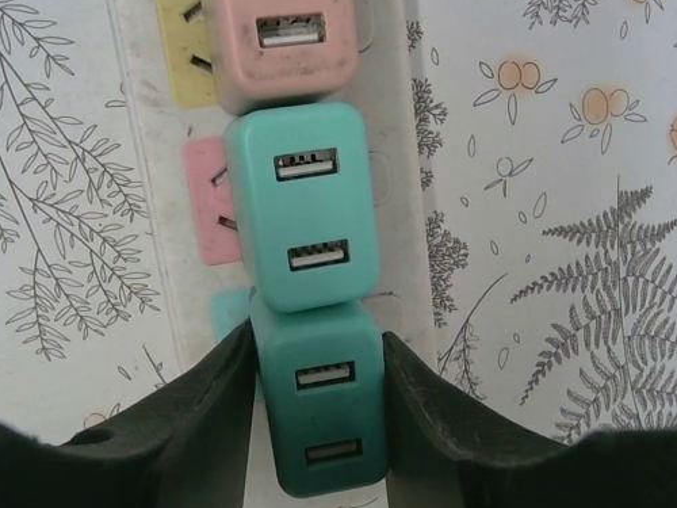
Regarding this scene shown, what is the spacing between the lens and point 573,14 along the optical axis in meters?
0.193

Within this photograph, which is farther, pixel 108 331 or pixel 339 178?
pixel 108 331

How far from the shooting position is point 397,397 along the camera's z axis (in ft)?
0.337

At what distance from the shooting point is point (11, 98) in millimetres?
155

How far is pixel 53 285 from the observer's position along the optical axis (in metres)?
0.165

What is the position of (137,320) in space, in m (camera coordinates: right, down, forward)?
(-0.066, 0.022, 0.173)

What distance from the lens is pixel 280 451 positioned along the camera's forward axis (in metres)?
0.116

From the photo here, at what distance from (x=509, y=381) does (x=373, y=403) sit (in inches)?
4.41

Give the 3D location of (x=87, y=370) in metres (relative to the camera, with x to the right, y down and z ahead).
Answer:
(-0.083, 0.038, 0.171)

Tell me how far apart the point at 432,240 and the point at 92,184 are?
11.5cm

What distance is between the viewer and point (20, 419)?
16.8 cm

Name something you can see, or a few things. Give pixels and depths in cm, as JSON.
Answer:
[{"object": "pink plug", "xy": [279, 25], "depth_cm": 10.3}, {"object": "lighter teal plug", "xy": [298, 207], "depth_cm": 10.8}, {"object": "dark teal plug", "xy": [322, 411], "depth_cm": 11.5}, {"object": "white power strip", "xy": [150, 180], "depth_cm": 13.9}]

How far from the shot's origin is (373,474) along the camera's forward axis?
0.393ft

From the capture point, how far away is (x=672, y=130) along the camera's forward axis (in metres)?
0.210

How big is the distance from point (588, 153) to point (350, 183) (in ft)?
0.436

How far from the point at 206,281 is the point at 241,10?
7.3cm

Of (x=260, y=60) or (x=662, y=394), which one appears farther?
(x=662, y=394)

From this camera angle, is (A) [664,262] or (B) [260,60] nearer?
(B) [260,60]
